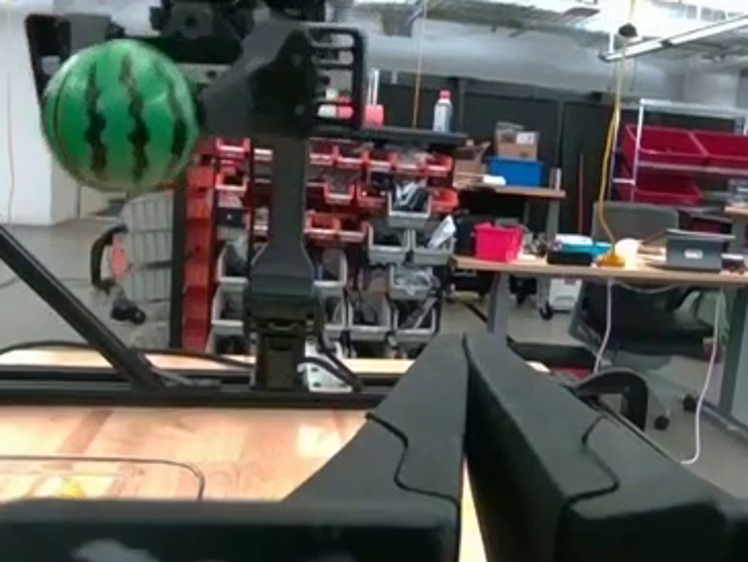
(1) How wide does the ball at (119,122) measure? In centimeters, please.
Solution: 5.9 cm
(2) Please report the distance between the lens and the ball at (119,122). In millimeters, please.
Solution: 259 mm
